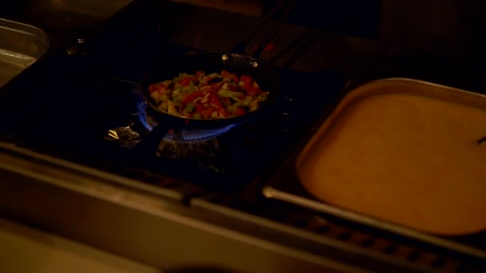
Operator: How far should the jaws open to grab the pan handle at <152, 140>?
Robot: 0.03 meters
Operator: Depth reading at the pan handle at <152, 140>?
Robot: 1.63 meters
